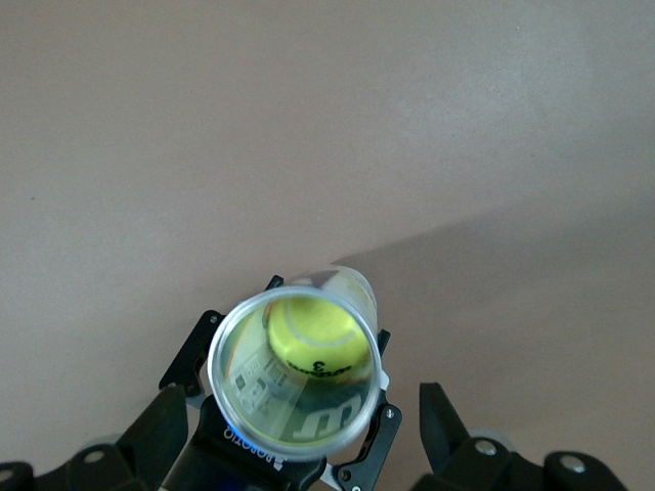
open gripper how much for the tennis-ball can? Probably around 6.9 cm.
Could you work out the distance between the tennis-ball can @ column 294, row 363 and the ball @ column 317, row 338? ~1.8 cm
